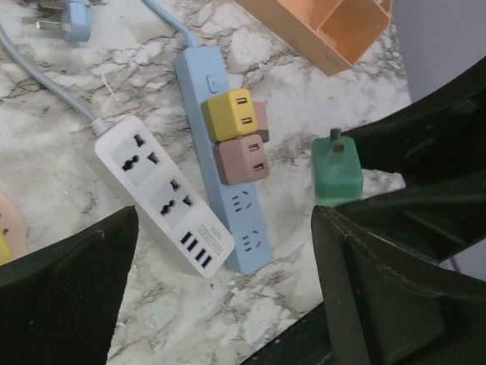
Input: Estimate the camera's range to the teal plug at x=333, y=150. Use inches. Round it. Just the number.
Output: 8
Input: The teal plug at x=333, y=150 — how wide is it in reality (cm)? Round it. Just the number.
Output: 3
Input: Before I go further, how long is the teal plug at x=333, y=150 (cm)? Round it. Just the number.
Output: 4
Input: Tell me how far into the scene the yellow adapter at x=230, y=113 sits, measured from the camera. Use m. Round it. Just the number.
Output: 0.32
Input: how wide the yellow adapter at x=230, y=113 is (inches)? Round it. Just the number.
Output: 2
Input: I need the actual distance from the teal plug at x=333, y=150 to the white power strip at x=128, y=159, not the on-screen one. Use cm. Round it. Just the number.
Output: 17
